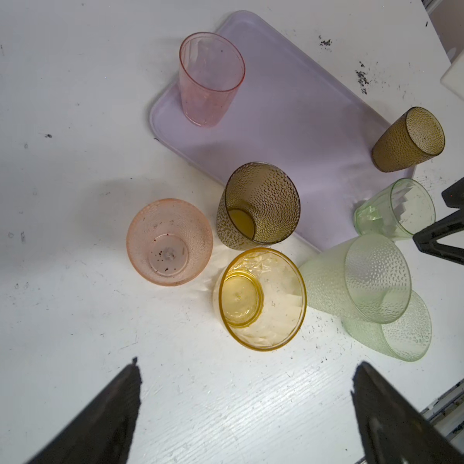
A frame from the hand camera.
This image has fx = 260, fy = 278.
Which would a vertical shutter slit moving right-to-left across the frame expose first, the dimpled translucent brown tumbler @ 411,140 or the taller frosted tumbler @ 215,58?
the dimpled translucent brown tumbler
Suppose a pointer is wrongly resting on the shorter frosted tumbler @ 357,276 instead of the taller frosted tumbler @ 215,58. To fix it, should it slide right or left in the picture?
left
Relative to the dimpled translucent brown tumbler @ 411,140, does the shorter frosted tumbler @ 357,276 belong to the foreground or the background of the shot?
the foreground
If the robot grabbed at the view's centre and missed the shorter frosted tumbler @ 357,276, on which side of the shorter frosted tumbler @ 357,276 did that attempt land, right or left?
left
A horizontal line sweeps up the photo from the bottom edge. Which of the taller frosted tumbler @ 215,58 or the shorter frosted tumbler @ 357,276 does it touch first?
the shorter frosted tumbler
